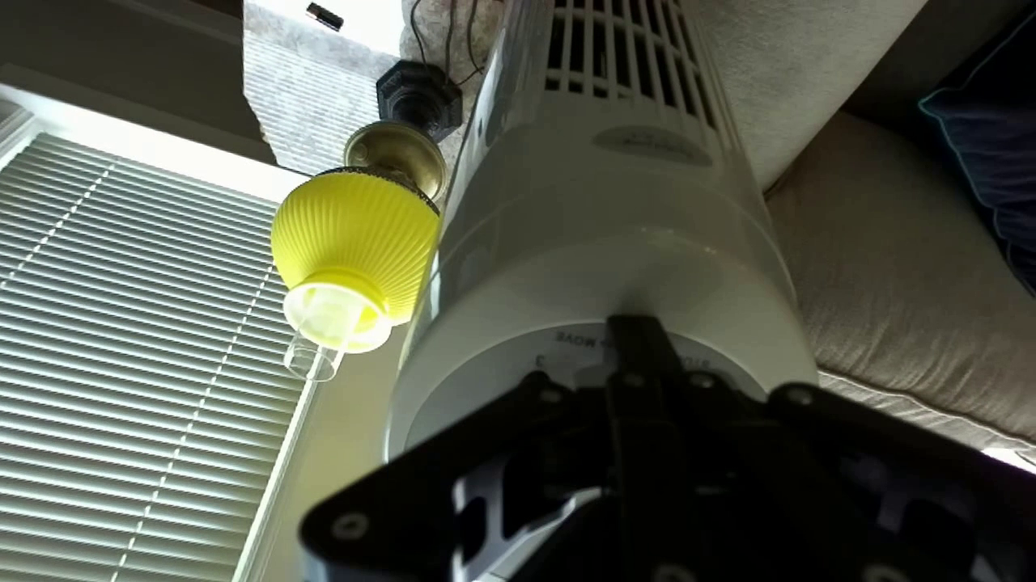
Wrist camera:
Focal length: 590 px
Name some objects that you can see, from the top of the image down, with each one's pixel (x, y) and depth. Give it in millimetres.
dark blue pillow: [987, 119], 756 mm
white tower fan: [602, 170], 176 mm
yellow lamp: [353, 245], 601 mm
beige couch: [912, 311], 843 mm
white window blind: [148, 402], 819 mm

